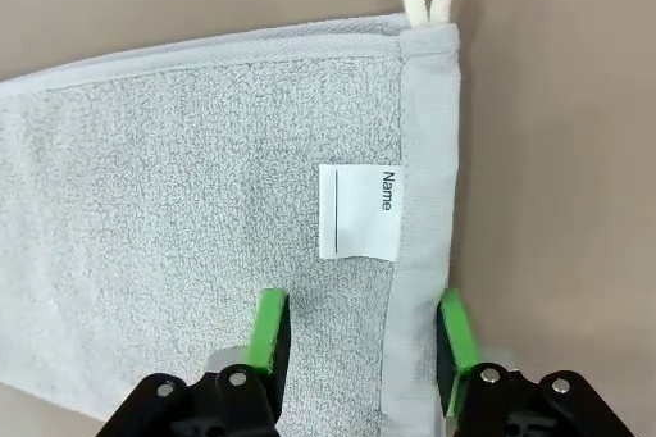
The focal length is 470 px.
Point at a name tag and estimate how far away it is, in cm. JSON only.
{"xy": [360, 209], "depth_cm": 14.7}
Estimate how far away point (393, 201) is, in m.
0.144
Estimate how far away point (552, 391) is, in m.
0.087
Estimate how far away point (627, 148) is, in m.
0.132
